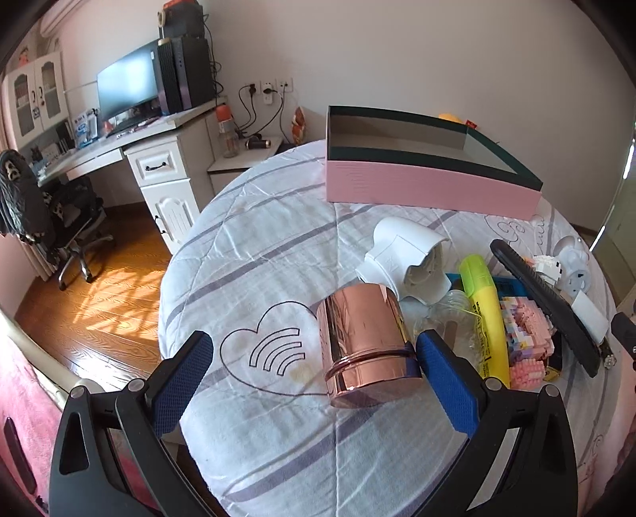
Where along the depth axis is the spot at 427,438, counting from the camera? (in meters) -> 0.09 m.
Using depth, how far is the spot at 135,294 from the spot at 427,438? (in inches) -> 55 in.
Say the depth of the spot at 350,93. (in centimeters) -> 105 cm.
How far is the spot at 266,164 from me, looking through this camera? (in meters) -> 0.31 m.
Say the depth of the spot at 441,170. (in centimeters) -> 21 cm.
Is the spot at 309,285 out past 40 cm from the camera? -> No.
